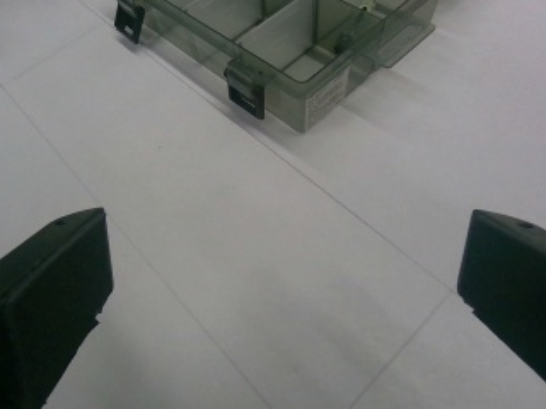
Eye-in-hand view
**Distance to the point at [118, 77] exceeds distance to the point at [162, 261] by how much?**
Around 0.065 meters

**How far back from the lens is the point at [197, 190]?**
Around 0.206 meters

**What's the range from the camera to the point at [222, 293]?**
Around 0.178 meters

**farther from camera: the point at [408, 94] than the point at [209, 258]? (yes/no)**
Yes

